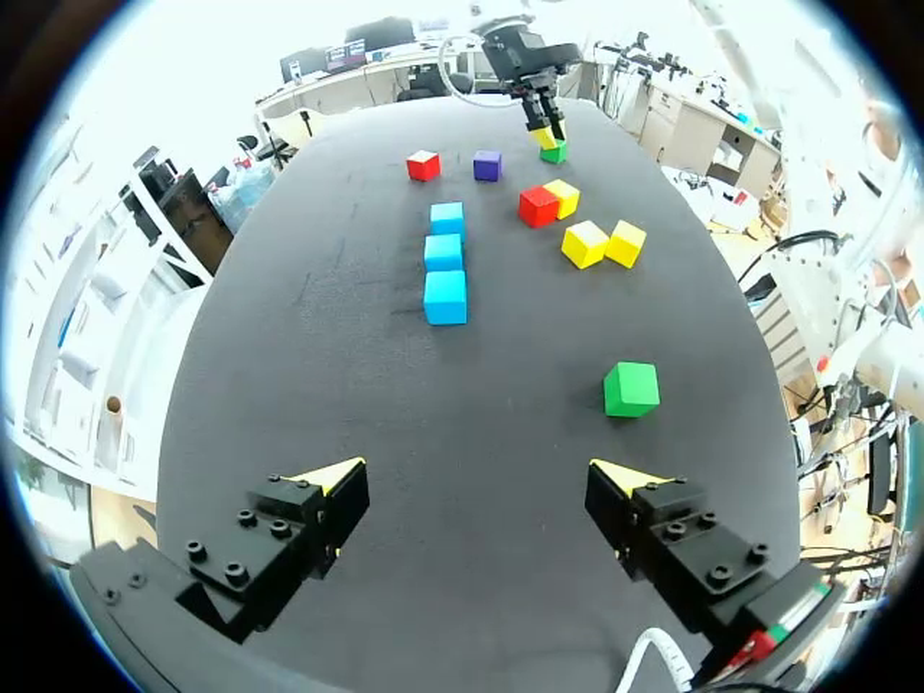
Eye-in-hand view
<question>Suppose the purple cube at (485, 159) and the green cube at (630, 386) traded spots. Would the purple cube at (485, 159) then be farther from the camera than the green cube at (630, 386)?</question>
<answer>no</answer>
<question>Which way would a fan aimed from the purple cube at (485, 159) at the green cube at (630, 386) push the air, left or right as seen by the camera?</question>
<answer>right</answer>
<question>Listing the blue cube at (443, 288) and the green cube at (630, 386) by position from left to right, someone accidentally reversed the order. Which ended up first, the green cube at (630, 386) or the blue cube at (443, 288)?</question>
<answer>the green cube</answer>
